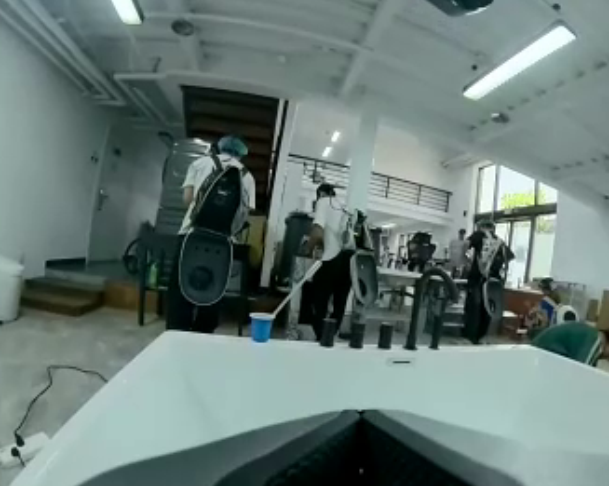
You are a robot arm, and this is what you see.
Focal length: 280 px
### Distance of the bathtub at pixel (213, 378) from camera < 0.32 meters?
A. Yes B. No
B

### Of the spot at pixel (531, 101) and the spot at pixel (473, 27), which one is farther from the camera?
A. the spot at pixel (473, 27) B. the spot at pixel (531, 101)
B

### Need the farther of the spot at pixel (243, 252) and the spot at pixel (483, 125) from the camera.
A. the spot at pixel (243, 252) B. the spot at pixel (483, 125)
B

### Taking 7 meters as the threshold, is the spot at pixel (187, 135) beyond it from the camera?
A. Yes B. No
B

